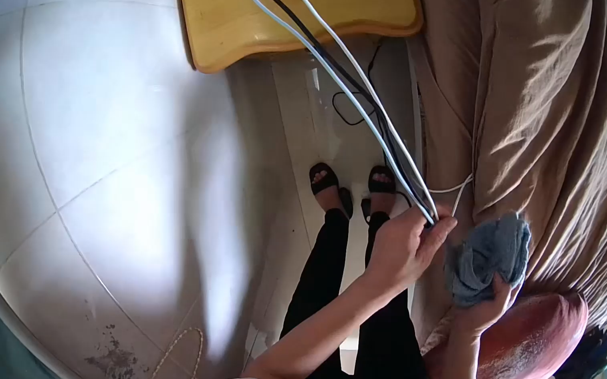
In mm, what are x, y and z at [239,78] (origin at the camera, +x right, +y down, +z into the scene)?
(-168, -293, 586)

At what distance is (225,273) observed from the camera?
0.462m

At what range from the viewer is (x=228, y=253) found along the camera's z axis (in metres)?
0.483

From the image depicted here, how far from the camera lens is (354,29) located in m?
0.308

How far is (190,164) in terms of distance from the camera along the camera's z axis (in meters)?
0.386

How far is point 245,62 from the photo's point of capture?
0.582m

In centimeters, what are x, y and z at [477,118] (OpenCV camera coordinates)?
(23.9, -10.3, 26.8)

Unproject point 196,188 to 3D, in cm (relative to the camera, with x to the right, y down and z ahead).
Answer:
(-18.8, -0.4, 40.4)

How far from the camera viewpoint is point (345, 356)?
50.3cm

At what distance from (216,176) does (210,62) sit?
0.727 ft

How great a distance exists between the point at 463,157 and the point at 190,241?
1.545ft

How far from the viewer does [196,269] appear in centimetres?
37.9

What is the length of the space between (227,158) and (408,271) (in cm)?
41.7

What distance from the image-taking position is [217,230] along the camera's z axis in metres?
0.454

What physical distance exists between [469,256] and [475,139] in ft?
0.551

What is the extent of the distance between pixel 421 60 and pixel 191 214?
0.473 meters

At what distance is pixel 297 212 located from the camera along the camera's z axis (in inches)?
41.64

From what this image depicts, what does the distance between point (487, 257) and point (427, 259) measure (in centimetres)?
12.1
